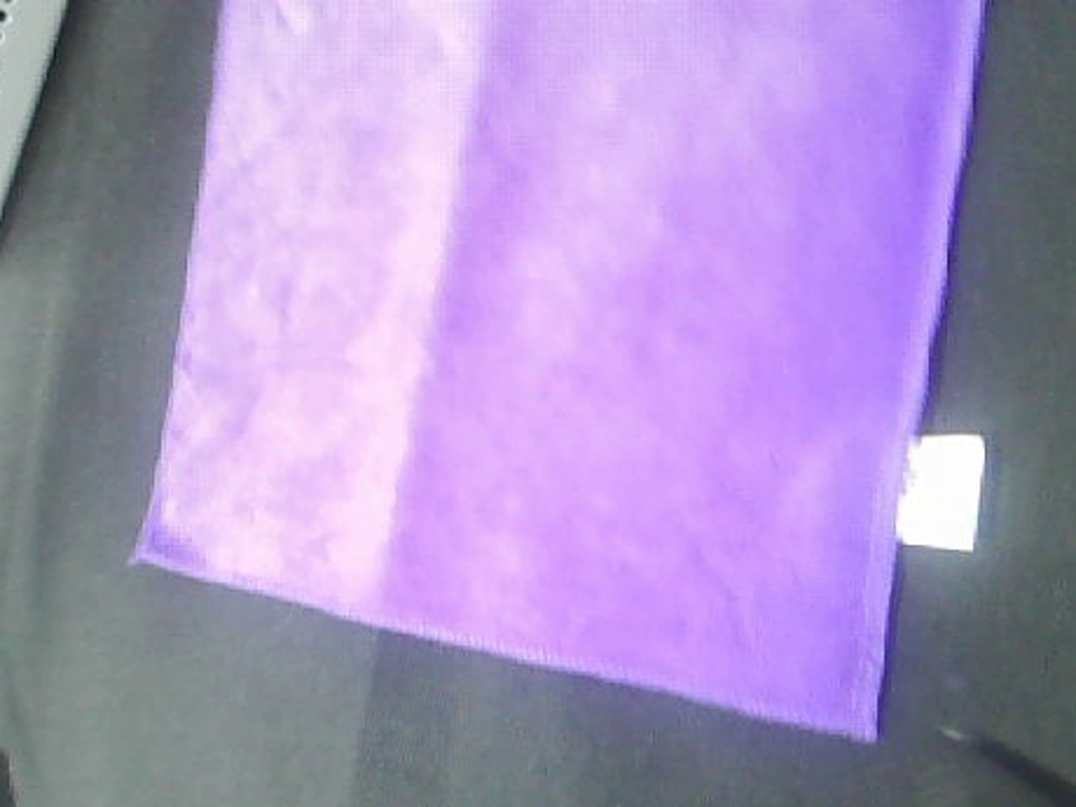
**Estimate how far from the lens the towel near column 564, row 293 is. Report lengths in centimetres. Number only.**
34.1

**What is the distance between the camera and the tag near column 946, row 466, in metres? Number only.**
0.272

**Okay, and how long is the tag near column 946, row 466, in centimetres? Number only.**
2.5

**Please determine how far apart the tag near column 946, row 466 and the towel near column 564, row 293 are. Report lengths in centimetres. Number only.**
11.9

